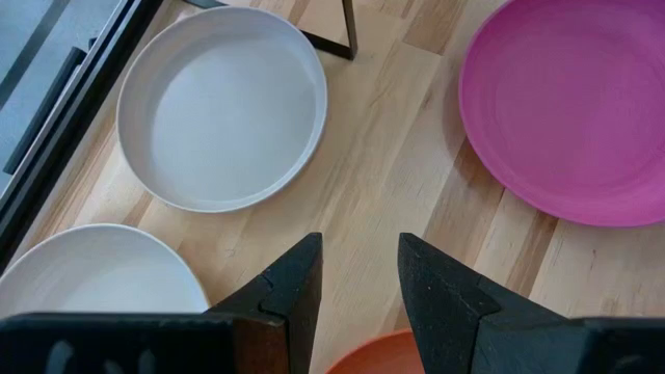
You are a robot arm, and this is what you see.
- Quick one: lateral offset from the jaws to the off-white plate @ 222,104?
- 113 millimeters left
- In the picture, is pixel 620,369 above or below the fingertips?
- below
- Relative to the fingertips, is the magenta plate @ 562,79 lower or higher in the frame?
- higher
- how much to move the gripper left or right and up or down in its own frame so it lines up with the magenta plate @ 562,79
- 176 millimeters right and 47 millimeters up
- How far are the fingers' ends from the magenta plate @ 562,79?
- 265 millimeters
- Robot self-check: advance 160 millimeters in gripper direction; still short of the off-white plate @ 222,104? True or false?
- true
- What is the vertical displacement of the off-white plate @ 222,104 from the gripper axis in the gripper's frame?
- 24 millimeters up
